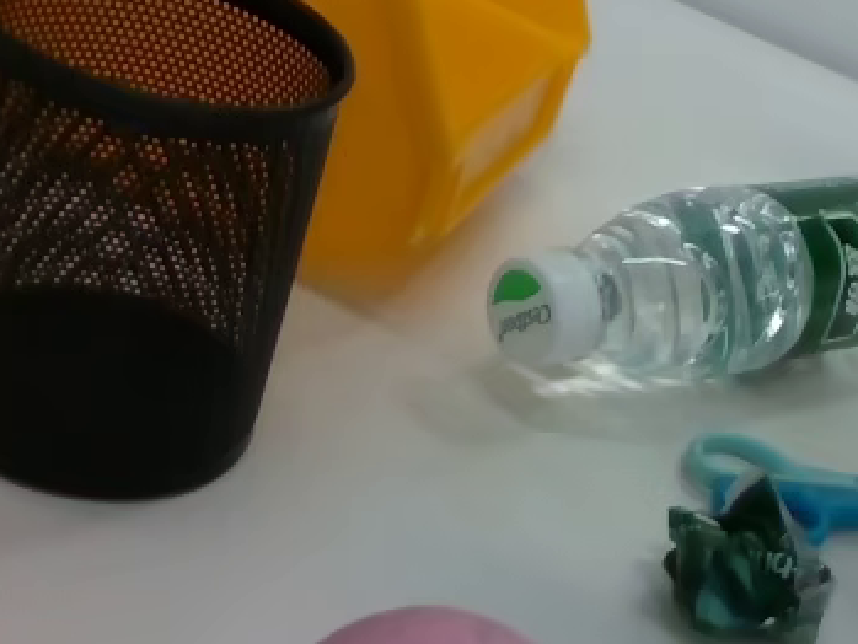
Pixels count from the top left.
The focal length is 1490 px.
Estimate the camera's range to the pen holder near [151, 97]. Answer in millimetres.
About 290 mm
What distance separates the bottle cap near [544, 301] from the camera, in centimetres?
About 41.2 cm
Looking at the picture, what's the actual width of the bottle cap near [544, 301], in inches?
About 1.2 in
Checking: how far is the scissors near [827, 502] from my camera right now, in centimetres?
About 42.7 cm
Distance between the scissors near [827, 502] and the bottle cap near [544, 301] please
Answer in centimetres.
About 10.0 cm
